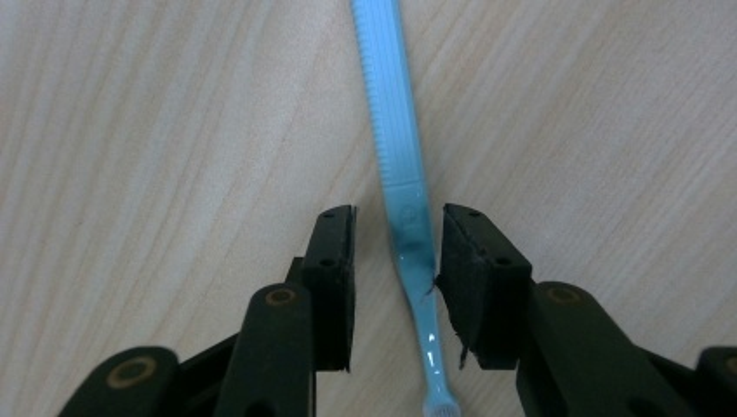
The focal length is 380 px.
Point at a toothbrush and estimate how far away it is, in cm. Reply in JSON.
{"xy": [378, 19], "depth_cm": 10.2}
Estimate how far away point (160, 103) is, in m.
0.11
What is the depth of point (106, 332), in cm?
13.6
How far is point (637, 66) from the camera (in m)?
0.10
